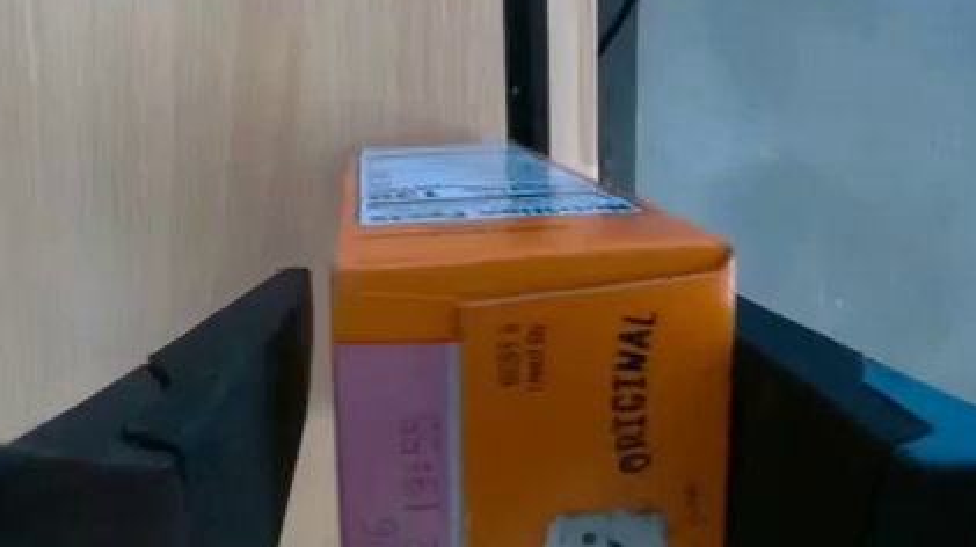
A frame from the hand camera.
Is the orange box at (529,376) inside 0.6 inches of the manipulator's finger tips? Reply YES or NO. NO
